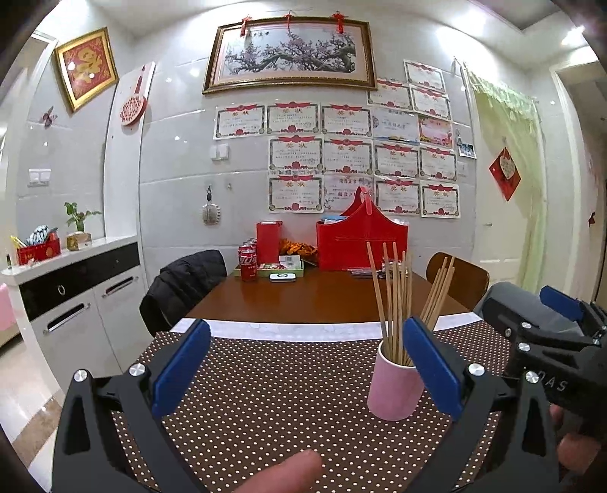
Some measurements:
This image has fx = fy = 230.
| distance camera to the surface at (x=199, y=160) | 108 cm |
| the surface at (x=173, y=239) distance from lens | 117 cm |
| true distance the surface at (x=336, y=410) to the surface at (x=269, y=222) | 89 cm |
| depth at the surface at (x=235, y=154) | 108 cm |
| distance from camera to the surface at (x=414, y=108) | 103 cm |
